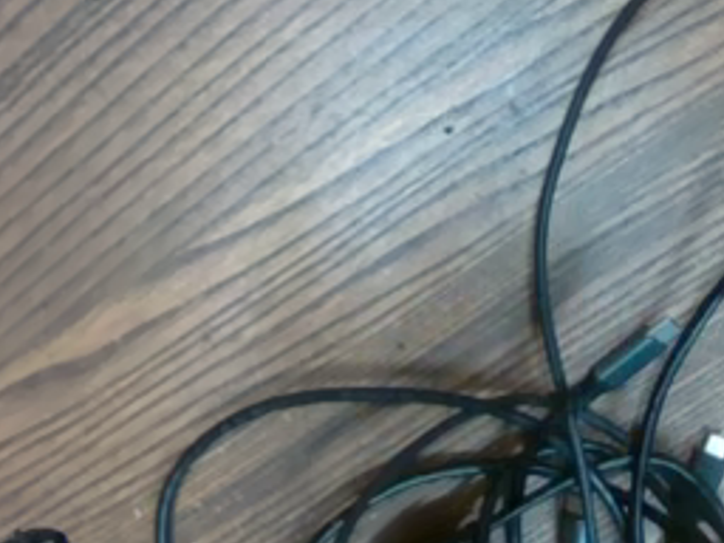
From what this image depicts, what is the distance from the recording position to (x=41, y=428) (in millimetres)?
329

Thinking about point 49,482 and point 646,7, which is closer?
point 646,7

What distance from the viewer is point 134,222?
32.2 cm

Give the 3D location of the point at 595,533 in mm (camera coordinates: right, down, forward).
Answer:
(77, 87, 297)

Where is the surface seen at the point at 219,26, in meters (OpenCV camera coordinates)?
(-0.045, -0.080, 0.315)

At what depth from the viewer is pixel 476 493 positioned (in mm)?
314

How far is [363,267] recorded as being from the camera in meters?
0.313

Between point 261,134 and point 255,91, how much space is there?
14 millimetres

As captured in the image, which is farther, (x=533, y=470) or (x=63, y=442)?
(x=63, y=442)

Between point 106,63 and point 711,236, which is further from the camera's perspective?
point 106,63

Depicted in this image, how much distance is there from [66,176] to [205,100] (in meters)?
0.052

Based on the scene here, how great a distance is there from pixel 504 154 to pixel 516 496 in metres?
0.116

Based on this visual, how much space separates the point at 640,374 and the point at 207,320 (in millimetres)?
146

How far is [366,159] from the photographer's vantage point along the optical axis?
1.022 ft

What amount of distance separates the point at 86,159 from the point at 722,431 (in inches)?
9.13

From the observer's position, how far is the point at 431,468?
1.032 feet

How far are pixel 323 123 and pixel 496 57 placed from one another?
61 mm

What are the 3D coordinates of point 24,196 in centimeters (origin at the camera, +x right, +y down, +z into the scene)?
(-10.8, -2.5, 32.6)

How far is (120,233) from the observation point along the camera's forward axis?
0.323m

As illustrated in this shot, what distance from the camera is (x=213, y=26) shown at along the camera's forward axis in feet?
1.035

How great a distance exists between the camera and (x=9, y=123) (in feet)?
1.067
